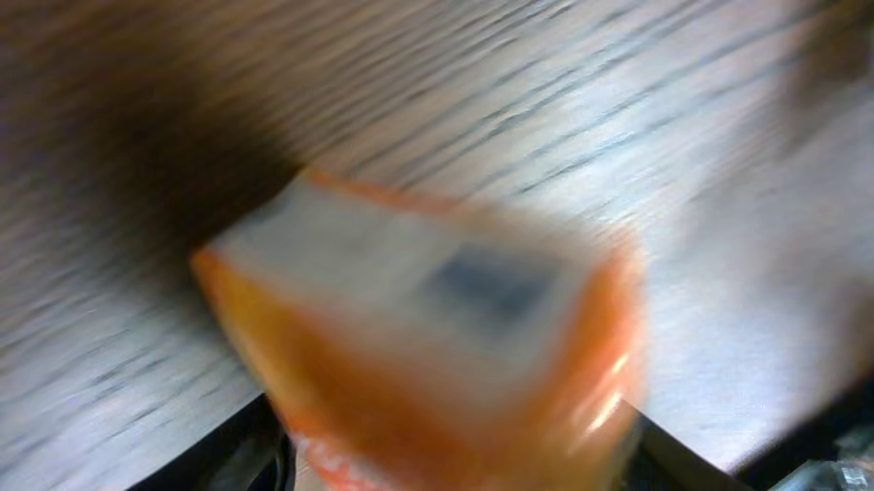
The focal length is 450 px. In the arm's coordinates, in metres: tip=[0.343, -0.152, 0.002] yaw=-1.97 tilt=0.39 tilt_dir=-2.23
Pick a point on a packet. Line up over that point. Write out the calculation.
Packet: pixel (434, 334)
Going straight down, the gripper lands at: (412, 356)
Gap right in the image ≈ -0.002 m
Gap up in the image ≈ 0.024 m
Image right, in the arm's axes = (cos(yaw), sin(yaw)) = (cos(-1.97), sin(-1.97)) = (-0.389, -0.921)
Image up, in the arm's axes = (-sin(yaw), cos(yaw)) = (0.921, -0.389)
Move = gap right · image right + gap up · image up = -0.002 · (-0.389, -0.921) + 0.024 · (0.921, -0.389) = (0.023, -0.007) m
Target = tip + move = (0.343, -0.152) + (0.023, -0.007) = (0.366, -0.159) m
Length of the move = √(0.023² + (-0.007)²) = 0.024 m
Lined up to begin with (within 0.02 m)? 0.024 ≥ 0.02, so no
